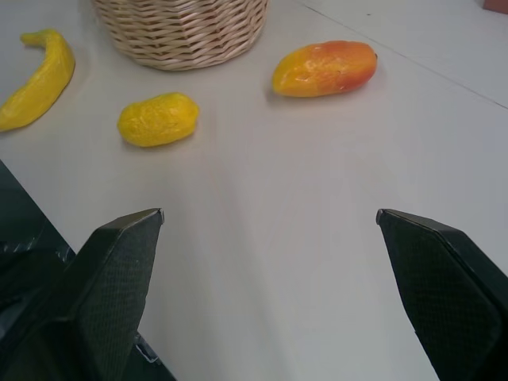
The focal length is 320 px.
Is the lemon narrow enough to fit between gripper fingers that open to 24 mm? True or false?
False
Moving the mango toward the lemon: is that a move to the left or to the right in this view?
Left
